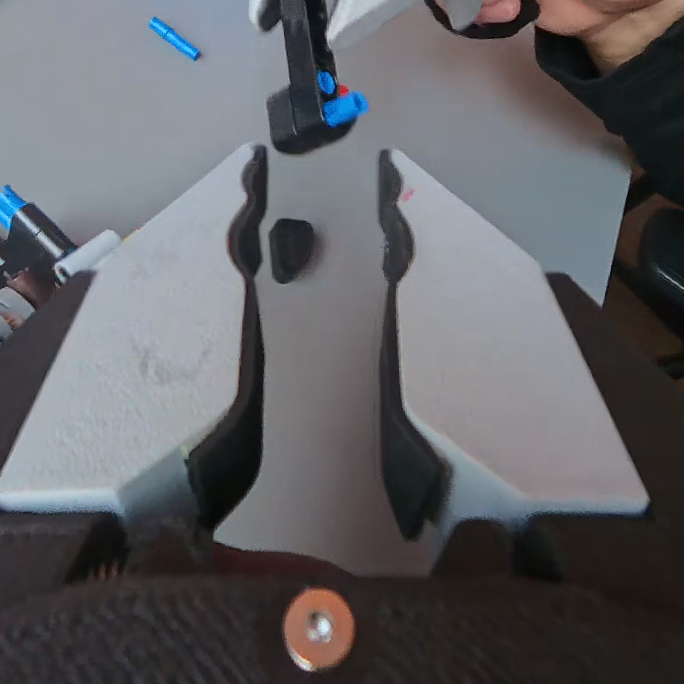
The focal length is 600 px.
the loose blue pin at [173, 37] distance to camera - 22.7 centimeters
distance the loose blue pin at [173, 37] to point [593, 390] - 22.3 centimeters
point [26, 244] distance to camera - 14.7 centimeters
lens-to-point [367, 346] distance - 22.6 centimeters
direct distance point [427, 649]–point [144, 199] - 18.2 centimeters
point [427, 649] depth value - 5.6 centimeters
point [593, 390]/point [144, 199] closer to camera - point [593, 390]
